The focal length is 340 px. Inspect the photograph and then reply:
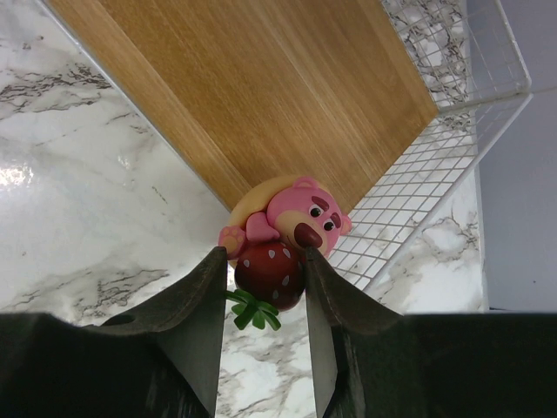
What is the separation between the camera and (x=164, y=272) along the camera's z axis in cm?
21.0

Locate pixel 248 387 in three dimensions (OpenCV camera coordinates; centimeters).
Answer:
(-2.3, 12.5, 23.9)

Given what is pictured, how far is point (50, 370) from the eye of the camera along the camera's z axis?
3.8 cm

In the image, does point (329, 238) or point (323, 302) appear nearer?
point (323, 302)

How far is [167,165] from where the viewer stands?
208mm

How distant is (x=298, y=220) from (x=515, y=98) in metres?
0.193

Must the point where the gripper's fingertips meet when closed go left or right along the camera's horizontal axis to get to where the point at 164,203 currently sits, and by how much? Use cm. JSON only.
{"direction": "left", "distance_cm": 6.5}

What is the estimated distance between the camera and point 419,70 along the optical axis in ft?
0.955

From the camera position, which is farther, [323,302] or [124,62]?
[124,62]

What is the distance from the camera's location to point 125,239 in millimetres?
200

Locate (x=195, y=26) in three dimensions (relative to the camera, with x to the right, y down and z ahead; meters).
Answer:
(-0.050, -0.108, 0.198)

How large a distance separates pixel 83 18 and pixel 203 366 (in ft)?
0.600

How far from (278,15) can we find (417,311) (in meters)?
0.266

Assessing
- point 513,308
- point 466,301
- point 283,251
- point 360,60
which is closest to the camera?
point 283,251

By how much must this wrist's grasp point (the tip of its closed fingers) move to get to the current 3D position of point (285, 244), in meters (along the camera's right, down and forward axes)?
(0.008, -0.005, -0.001)

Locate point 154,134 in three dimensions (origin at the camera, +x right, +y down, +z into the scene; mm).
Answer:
(-76, -46, 204)

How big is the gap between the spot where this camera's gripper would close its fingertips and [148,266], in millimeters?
95

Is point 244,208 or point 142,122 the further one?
point 142,122

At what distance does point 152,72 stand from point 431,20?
0.246 metres

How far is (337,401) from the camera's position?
7.1 cm

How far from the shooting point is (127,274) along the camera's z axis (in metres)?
0.201

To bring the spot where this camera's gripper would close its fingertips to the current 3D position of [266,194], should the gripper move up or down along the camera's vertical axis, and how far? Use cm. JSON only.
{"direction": "up", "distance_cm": 2.7}

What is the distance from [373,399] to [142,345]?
37 mm

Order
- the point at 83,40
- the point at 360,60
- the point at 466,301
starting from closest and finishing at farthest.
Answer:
the point at 83,40, the point at 360,60, the point at 466,301

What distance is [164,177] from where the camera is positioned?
0.681 feet

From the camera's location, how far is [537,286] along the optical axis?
35.8 cm

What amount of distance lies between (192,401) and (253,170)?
15.4cm
